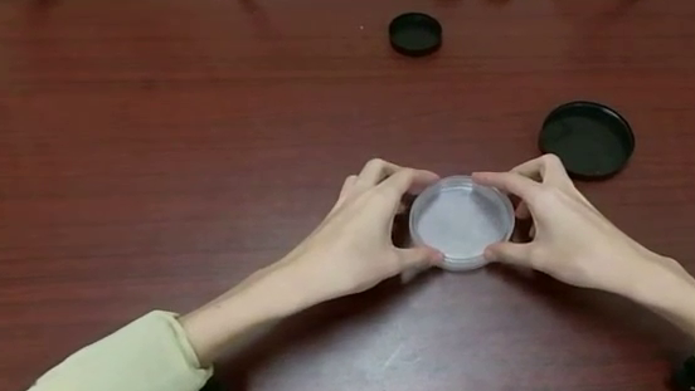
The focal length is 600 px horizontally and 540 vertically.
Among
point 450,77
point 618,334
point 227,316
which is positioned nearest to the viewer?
point 227,316

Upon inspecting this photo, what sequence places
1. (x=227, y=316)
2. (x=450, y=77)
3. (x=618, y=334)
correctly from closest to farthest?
(x=227, y=316), (x=618, y=334), (x=450, y=77)

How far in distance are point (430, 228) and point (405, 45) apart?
0.208 metres

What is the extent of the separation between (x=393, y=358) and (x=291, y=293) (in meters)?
0.125

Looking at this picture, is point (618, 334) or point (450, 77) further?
point (450, 77)

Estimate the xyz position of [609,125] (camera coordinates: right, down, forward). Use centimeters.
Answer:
(23.5, -7.1, 51.0)

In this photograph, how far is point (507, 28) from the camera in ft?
1.959

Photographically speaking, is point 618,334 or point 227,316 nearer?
point 227,316

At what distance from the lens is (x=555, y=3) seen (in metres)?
0.606

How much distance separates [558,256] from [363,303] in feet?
0.550

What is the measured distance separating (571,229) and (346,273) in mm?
150

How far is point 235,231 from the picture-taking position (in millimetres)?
505

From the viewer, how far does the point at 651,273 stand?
347 millimetres

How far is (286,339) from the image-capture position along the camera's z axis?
0.472m

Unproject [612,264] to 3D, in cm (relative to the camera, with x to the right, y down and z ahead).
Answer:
(16.6, 4.9, 35.8)

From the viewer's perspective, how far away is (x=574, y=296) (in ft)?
1.506

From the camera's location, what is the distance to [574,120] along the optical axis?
513mm

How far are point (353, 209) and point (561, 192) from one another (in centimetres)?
14.3

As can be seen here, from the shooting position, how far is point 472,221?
19.74 inches

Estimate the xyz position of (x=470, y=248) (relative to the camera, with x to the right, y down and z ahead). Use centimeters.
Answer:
(10.1, 4.9, 49.0)

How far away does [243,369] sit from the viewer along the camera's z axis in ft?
1.518

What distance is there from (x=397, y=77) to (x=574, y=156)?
186mm

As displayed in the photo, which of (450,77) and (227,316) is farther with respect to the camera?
(450,77)
